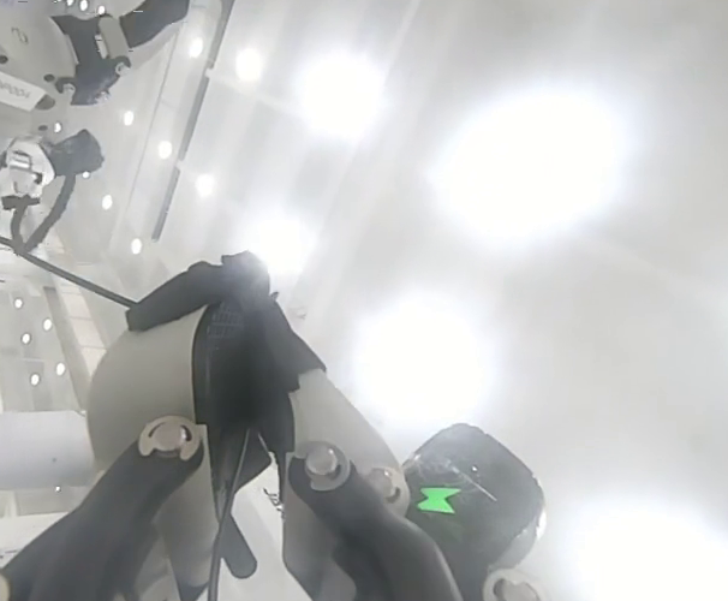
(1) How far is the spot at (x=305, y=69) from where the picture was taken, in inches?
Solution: 208 inches
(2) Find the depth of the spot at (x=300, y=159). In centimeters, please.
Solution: 525 centimeters
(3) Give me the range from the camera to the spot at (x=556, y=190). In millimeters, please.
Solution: 3987 millimeters
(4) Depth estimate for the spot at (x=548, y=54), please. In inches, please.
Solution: 161 inches
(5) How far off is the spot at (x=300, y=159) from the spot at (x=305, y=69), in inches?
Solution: 34 inches
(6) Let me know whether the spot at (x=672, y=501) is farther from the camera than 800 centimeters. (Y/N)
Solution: N
